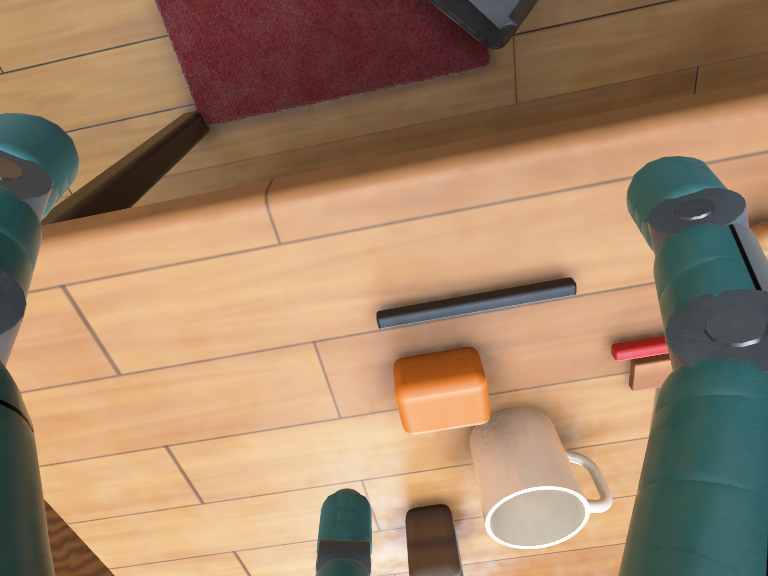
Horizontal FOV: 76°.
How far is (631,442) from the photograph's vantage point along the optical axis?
52.5 centimetres

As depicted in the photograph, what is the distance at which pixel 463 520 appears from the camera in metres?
0.59

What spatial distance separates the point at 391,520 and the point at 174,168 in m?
0.87

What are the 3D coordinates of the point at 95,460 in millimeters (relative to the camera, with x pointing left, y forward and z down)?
(304, 517, 182)

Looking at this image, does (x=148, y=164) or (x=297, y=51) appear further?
(x=297, y=51)

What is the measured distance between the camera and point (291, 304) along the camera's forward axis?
0.42 meters

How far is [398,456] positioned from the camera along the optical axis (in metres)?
0.53

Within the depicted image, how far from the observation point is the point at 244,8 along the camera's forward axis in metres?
0.90

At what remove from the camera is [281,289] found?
410mm

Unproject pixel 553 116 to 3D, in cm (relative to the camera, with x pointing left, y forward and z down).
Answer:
(-36.1, 104.5, -36.5)

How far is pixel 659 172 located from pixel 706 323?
0.05 m

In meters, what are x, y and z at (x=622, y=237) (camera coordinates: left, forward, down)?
(-0.191, 0.393, -0.040)

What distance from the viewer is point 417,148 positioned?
1.07m

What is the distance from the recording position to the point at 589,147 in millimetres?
354

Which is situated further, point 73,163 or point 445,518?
point 445,518

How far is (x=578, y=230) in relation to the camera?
0.39 m

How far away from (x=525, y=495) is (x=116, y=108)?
104.2cm

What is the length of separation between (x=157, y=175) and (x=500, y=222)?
609 millimetres

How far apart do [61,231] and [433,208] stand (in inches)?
11.67

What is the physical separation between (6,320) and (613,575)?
0.80 meters

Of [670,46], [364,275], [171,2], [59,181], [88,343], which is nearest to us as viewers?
[59,181]

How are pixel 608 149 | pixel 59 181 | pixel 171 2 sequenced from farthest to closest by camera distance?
pixel 171 2
pixel 608 149
pixel 59 181

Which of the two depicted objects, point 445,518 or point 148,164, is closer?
point 445,518
